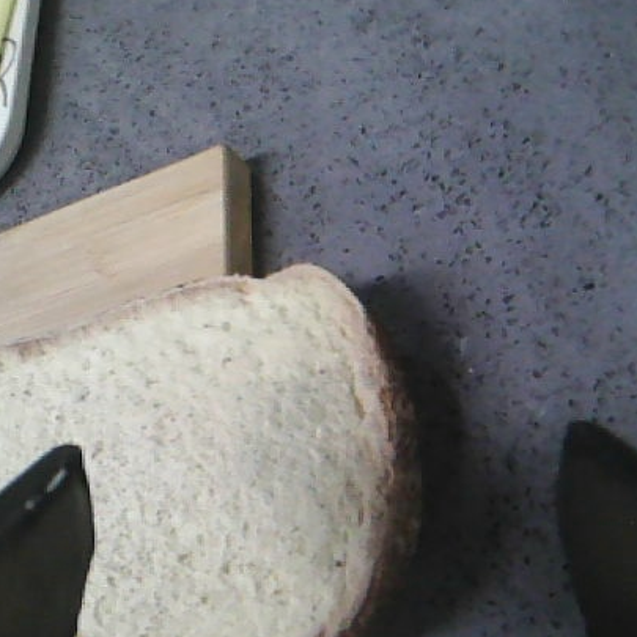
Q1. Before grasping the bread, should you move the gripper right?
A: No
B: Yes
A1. A

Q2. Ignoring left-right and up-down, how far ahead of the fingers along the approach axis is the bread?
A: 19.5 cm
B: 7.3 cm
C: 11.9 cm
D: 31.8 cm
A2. B

